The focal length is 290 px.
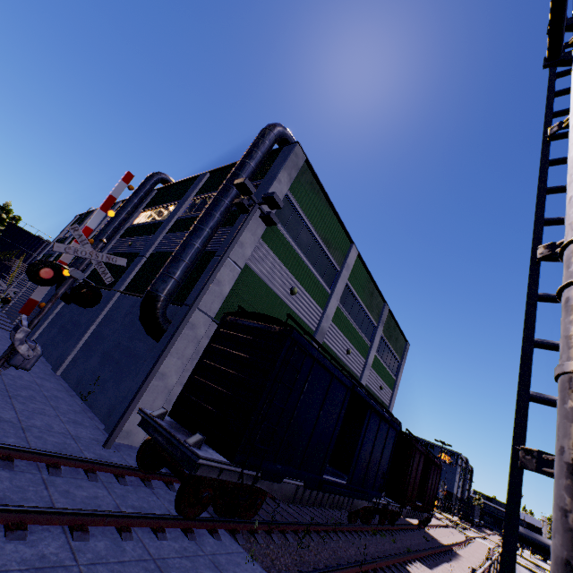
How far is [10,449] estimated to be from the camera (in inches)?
217

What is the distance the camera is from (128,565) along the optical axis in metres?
4.31

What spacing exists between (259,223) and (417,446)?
16414 mm

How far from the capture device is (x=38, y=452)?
5.79 meters

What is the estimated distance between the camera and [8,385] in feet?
31.0

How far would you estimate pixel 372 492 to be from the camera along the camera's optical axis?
12633 millimetres

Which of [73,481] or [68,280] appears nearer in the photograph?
[73,481]

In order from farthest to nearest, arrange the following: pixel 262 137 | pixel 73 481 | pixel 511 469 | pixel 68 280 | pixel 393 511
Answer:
pixel 393 511 > pixel 262 137 > pixel 68 280 > pixel 73 481 > pixel 511 469

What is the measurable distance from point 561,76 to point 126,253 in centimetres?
2176

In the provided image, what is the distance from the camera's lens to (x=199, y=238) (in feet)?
39.2

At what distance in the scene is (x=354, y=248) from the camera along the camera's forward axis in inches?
797

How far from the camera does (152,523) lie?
5.48m

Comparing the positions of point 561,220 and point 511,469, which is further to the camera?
point 561,220

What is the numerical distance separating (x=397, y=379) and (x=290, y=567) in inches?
977

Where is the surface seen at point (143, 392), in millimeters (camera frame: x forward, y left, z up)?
(8898, 4435, -3295)

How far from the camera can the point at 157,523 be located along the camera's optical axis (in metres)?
5.55

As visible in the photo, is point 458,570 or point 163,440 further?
point 458,570

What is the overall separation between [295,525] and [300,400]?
4.44 metres

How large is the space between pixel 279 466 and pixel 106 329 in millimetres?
11560

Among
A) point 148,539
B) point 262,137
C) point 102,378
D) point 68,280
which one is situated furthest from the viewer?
point 262,137

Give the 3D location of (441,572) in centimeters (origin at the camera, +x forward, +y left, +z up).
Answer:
(1280, -694, -1278)

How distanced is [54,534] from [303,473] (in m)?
6.07

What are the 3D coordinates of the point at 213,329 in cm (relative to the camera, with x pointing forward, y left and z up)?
(1191, 303, -177)
